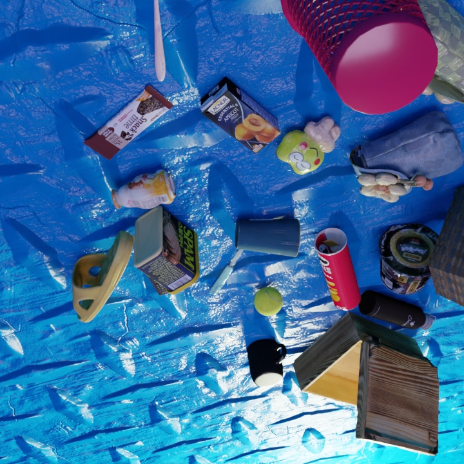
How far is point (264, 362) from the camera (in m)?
1.46
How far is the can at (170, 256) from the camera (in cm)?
111.1
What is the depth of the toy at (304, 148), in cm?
103.5
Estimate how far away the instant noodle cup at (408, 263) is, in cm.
126.9
